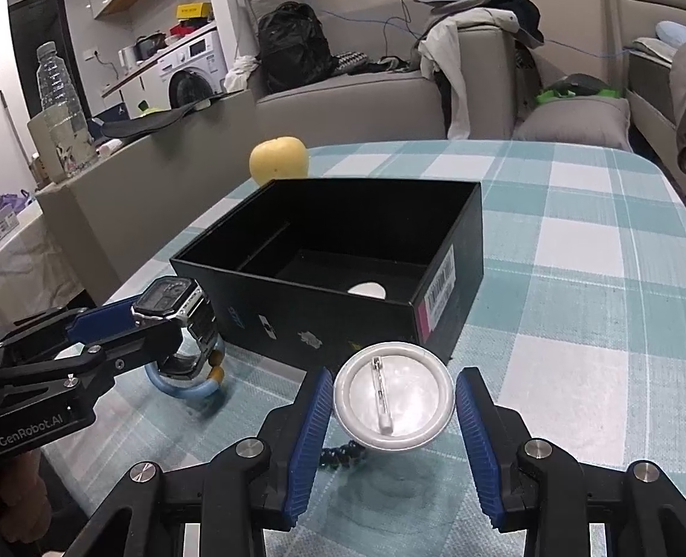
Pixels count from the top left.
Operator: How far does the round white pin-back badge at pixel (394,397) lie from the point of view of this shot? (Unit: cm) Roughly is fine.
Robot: The camera is 12 cm from the round white pin-back badge at pixel (394,397).
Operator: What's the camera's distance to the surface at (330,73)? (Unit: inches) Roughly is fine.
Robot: Estimated at 62 in.
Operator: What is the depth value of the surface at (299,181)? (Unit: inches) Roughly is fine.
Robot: 11 in.
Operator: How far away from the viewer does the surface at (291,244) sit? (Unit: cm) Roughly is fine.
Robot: The camera is 33 cm from the surface at (291,244).
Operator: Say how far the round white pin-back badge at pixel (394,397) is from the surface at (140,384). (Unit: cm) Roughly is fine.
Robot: About 22 cm.
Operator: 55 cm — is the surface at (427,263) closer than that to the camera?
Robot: yes
